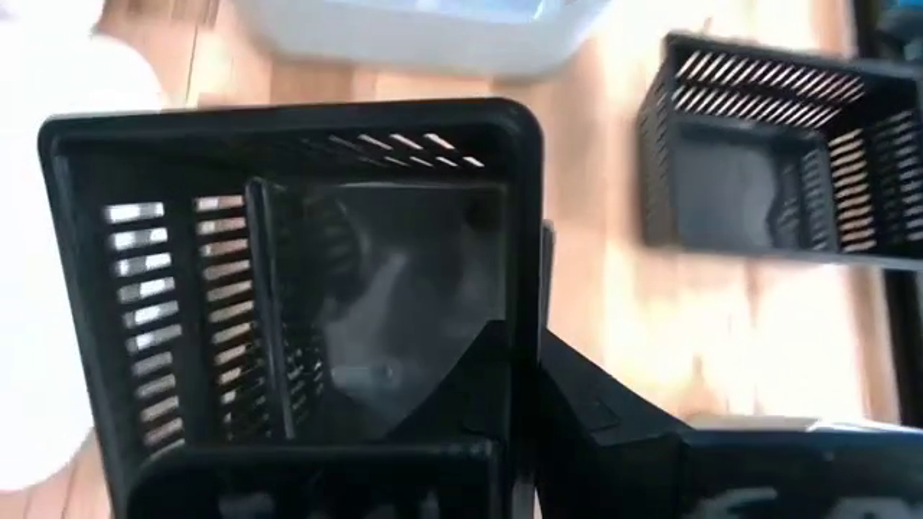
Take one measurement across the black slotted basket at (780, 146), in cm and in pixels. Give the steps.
Actual span ≈ 10.8 cm
Edge pixels: (774, 254), (791, 53)
Apparent span = √((791 − 774)² + (254 − 53)²) = 202 px
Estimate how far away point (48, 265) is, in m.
0.199
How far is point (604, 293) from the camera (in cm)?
24.4
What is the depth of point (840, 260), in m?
0.247
